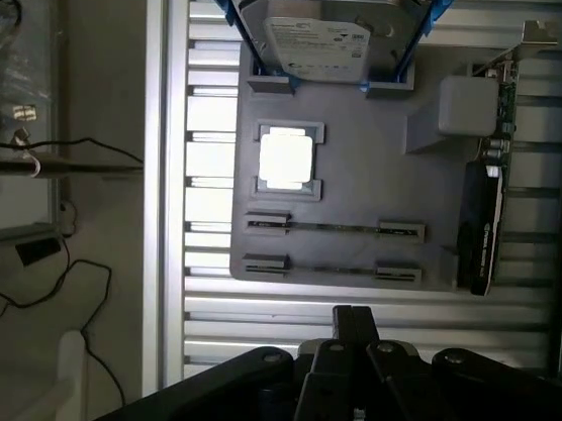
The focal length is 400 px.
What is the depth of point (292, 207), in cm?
33.7
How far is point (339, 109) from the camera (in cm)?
33.3
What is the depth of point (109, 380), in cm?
123.1
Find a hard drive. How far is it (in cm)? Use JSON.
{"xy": [325, 20], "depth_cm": 21.2}
